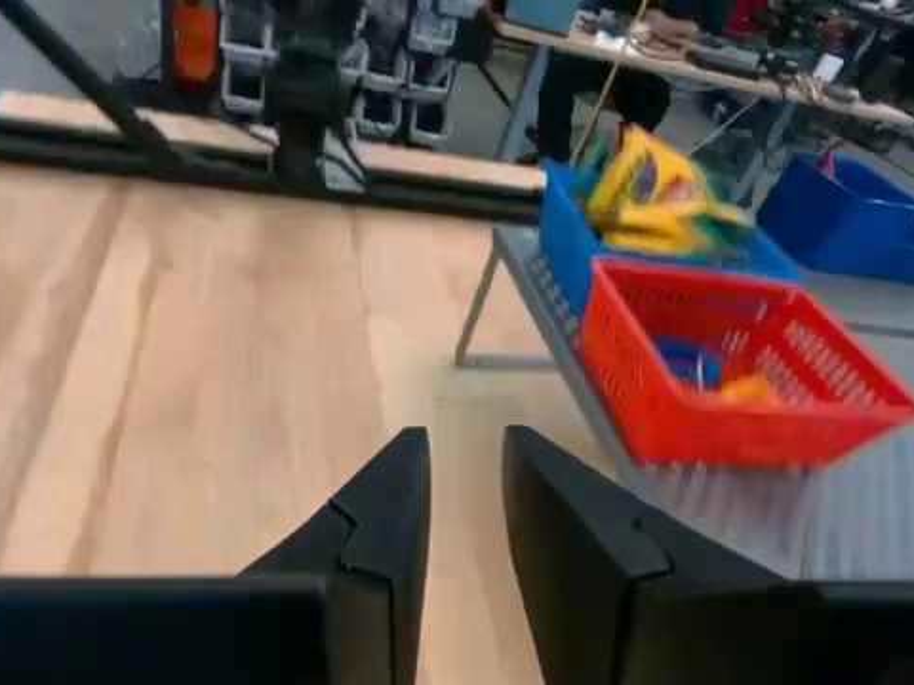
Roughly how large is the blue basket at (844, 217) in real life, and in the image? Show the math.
True size ~ 58.5 cm
Opposite edges: (780, 180), (890, 251)
Size in pixels = sqrt((890 - 780)**2 + (251 - 180)**2) = 131 px
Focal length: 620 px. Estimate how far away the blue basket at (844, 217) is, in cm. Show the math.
Depth = focal length * true size / size in pixels = 620 * 58.5 / 131 = 276.9 cm
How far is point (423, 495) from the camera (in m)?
0.08
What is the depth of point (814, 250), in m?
2.88
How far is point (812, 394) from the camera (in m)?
0.37
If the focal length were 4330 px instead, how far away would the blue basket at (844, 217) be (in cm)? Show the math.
Depth = focal length * true size / size in pixels = 4330 * 58.5 / 131 = 1933.6 cm
